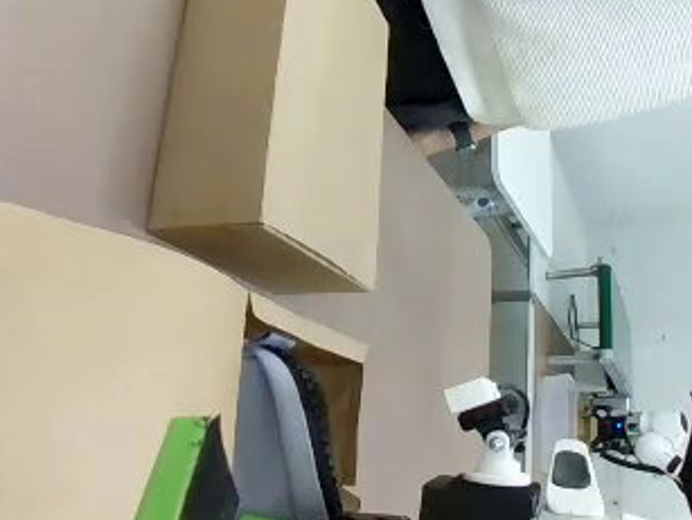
For my depth test, please say which of the surface at <488, 77> and the surface at <134, 473> is the farther object.
A. the surface at <134, 473>
B. the surface at <488, 77>
-> B. the surface at <488, 77>
what is distance between the surface at <591, 109> and the surface at <488, 77>
A. 139mm
B. 299mm
-> A. 139mm
From the surface at <134, 473>, how far is the surface at <494, 505>?
A. 337mm
B. 206mm
C. 899mm
D. 550mm
-> B. 206mm
closer to camera: the surface at <494, 505> or the surface at <591, 109>?
A. the surface at <494, 505>
B. the surface at <591, 109>
-> A. the surface at <494, 505>
camera to the surface at <41, 122> distance pls
A. 508mm
B. 1997mm
C. 3960mm
D. 1007mm
-> A. 508mm
